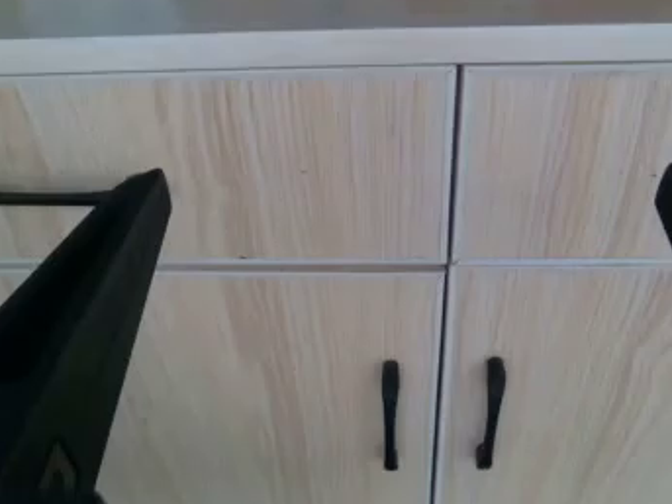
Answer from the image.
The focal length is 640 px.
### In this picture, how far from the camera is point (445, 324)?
It's roughly 437 millimetres from the lens.

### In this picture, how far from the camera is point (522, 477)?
It's roughly 576 millimetres from the lens.

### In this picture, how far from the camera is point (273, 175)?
It's roughly 346 millimetres from the lens.

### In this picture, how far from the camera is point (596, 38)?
It's roughly 277 millimetres from the lens.

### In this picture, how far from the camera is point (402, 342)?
It's roughly 451 millimetres from the lens.

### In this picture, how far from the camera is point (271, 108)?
It's roughly 315 millimetres from the lens.

